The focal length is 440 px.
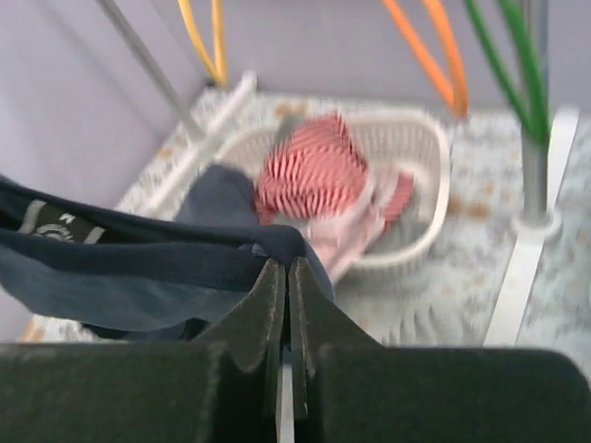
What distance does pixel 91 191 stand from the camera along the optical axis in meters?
0.841

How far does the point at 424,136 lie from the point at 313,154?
6.23 inches

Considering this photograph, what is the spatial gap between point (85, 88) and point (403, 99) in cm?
57.5

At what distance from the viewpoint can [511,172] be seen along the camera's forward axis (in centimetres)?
60.0

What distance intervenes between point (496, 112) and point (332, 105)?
0.282 meters

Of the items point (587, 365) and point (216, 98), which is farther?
point (216, 98)

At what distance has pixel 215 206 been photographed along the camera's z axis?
25.02 inches

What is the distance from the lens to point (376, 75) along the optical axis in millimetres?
761

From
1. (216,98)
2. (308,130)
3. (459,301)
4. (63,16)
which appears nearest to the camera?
(459,301)

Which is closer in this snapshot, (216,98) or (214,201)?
(214,201)

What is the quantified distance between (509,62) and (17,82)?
759 mm

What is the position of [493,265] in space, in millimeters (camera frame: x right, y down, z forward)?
(242, 53, 538)

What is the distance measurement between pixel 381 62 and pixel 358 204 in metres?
0.342

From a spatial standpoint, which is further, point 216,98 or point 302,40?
point 216,98

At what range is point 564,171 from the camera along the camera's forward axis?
22.24 inches

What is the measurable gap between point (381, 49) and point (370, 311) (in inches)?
16.67

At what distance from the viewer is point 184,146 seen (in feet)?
2.931

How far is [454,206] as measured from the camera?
601 mm

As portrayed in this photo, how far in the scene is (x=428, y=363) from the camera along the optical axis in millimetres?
34

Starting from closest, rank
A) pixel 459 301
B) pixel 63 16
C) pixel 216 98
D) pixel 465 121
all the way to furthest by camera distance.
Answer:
pixel 459 301 → pixel 465 121 → pixel 63 16 → pixel 216 98

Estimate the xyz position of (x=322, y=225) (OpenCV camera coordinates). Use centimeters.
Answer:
(3.1, 0.5, 50.3)

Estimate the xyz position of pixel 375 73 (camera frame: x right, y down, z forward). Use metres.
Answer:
(0.138, -0.256, 0.757)

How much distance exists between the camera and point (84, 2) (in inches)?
29.96
